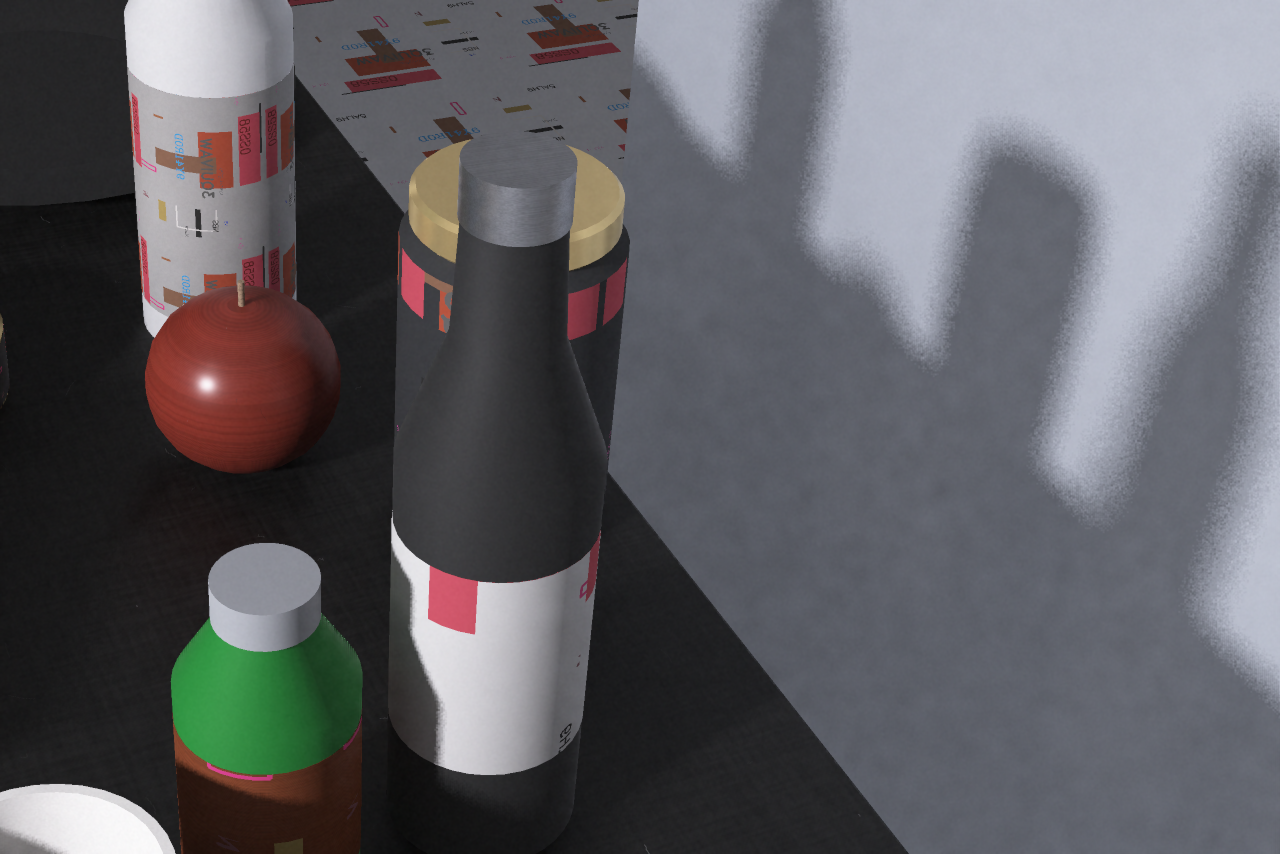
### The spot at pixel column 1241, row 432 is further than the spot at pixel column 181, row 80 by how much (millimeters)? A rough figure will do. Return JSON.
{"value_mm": 167}

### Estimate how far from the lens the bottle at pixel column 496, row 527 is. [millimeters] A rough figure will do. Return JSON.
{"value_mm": 557}

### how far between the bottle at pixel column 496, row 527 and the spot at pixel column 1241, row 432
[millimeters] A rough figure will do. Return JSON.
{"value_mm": 491}

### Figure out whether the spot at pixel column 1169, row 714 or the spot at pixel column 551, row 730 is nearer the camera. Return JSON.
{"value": "spot at pixel column 551, row 730"}

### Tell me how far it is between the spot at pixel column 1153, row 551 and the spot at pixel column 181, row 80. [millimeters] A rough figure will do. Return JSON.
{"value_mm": 522}

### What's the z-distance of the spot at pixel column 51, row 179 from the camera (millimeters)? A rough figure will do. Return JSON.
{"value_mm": 923}

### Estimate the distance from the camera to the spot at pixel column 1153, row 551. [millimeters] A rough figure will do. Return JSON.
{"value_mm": 1011}

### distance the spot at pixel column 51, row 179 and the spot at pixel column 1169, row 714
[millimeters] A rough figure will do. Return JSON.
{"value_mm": 593}

